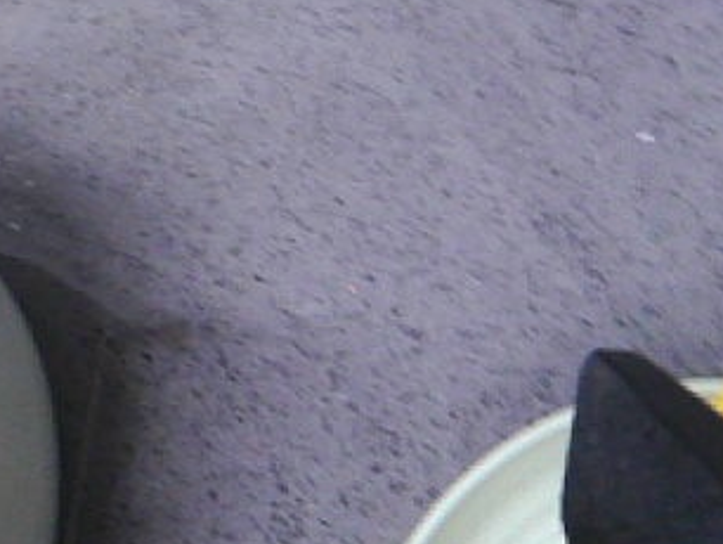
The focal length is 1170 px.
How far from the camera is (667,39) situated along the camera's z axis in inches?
14.78

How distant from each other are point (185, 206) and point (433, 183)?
0.310 ft

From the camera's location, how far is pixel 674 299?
0.348 metres

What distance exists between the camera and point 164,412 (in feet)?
1.318

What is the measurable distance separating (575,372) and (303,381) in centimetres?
8.7

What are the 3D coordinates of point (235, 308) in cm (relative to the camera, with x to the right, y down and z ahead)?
(-4.3, 1.3, 40.5)

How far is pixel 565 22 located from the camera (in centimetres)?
39.1

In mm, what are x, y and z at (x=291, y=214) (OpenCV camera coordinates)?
(-24, -20, 408)

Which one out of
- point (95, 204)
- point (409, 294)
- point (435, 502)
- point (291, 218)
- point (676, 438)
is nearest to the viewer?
point (676, 438)

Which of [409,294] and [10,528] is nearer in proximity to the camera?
[10,528]

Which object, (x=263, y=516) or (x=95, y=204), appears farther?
(x=95, y=204)

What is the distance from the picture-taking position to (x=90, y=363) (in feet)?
1.371

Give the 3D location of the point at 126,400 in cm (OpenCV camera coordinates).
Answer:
(-8.1, 4.5, 40.9)

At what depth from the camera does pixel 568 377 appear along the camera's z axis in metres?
0.353

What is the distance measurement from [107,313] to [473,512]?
16.1 cm

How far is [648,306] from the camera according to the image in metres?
0.350

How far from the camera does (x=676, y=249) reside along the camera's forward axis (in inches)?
13.88

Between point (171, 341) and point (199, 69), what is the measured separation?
10.7cm

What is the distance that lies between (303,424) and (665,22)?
0.171 metres

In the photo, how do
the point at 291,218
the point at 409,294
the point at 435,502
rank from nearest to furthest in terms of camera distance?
1. the point at 435,502
2. the point at 409,294
3. the point at 291,218

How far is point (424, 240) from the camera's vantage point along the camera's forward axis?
38.6 cm

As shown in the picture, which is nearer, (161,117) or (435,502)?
(435,502)

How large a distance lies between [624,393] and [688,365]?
0.784 ft
